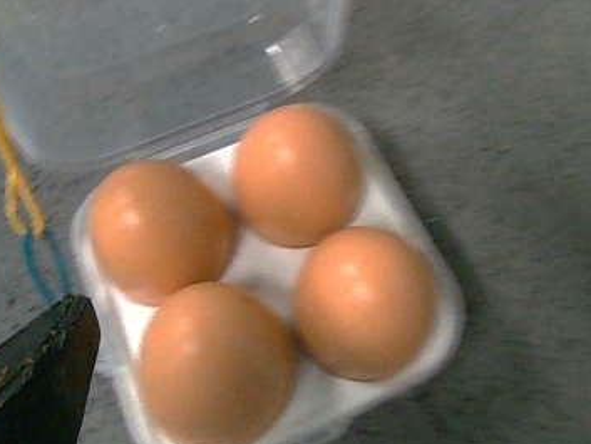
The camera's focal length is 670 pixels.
wrist-cam TCP alignment to the egg near (216, 372): Left 2.8 centimeters, down 5.2 centimeters.
remaining stroke from the jaw tips to the egg near (216, 372): 3.7 centimeters.
